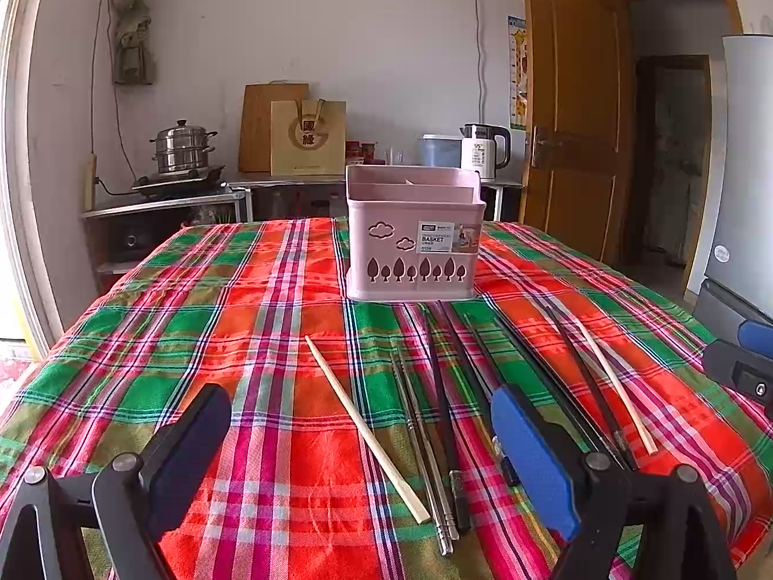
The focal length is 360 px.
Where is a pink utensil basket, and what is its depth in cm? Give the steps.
Pixel: (414, 236)
Endpoints: (349, 233), (480, 233)
Apparent span = 480 - 349 = 131 px
True span: about 14.1 cm
Depth = focal length * true span / apparent span = 360 * 14.1 / 131 = 38.7 cm
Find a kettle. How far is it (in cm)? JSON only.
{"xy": [486, 151], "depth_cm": 130.0}
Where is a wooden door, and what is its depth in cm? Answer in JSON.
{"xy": [571, 102], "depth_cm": 127.9}
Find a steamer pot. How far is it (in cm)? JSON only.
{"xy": [184, 148], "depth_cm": 126.5}
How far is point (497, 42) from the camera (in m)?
1.512
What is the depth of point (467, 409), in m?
0.235
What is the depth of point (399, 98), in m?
1.600
